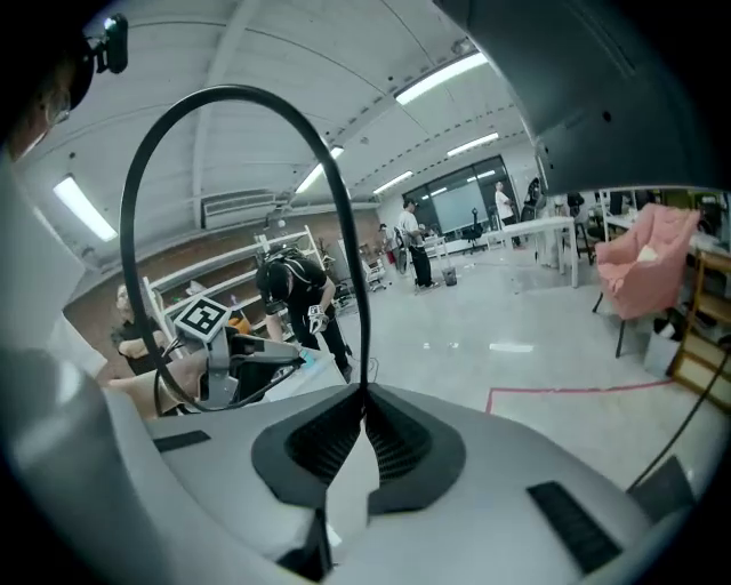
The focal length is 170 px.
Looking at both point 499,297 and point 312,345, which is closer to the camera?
point 312,345

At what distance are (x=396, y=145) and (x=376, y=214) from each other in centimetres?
266.3

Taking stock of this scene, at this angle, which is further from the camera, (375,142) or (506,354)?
(375,142)

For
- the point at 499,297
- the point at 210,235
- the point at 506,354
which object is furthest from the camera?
the point at 210,235

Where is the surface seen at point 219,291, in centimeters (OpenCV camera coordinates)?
(-261.4, -12.9, 256.2)

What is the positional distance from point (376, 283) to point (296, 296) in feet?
11.41

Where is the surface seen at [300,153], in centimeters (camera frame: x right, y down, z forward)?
(-102.1, -230.8, 216.5)

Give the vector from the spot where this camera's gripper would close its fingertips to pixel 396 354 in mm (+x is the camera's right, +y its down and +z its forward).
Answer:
(320, 502, 1549)

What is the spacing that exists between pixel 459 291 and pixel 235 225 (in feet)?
13.89

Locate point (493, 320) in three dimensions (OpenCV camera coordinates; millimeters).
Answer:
(1305, 218, 1509)

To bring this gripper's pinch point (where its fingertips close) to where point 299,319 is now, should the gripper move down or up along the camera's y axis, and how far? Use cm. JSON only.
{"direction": "down", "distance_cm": 11.6}

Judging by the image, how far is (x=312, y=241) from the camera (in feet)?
11.38

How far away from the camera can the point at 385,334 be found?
2.14 metres

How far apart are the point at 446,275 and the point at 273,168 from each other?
3.45m

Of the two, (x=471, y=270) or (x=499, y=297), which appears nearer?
(x=499, y=297)

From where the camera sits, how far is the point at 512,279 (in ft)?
6.94

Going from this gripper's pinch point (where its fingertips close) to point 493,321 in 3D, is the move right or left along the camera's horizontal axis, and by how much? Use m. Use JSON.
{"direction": "right", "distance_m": 1.298}

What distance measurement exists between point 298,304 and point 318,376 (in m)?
0.56

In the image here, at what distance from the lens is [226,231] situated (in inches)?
107.31

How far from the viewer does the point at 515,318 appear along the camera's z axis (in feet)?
4.50

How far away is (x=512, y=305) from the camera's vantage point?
1.58 meters

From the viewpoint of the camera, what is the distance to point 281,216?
135.42 inches

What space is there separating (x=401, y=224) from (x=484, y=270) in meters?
1.83

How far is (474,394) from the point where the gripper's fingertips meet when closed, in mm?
1209

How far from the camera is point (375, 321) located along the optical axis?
261.7cm

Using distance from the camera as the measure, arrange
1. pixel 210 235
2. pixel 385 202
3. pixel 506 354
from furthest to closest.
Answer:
pixel 385 202
pixel 210 235
pixel 506 354

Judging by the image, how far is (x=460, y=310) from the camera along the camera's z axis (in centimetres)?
196.8
